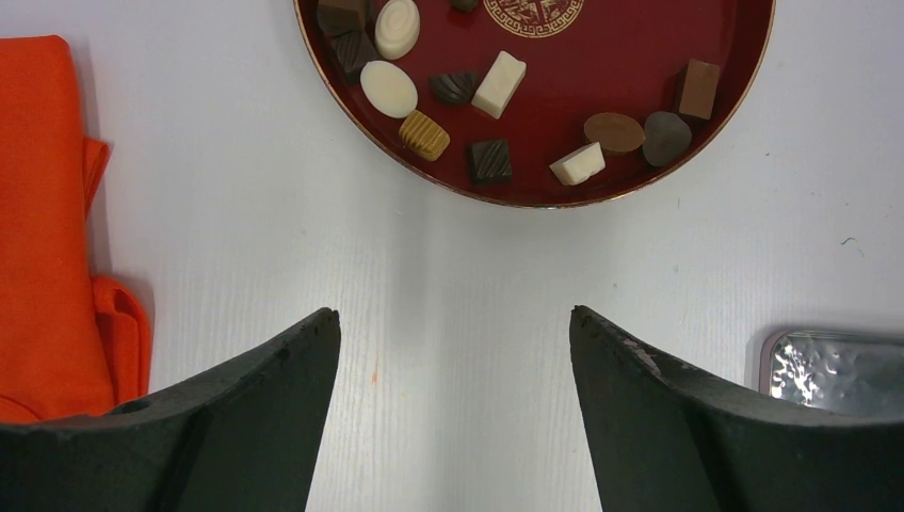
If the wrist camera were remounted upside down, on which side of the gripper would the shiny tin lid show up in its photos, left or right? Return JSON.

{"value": "left"}

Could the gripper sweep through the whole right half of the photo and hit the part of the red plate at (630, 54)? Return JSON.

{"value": "yes"}

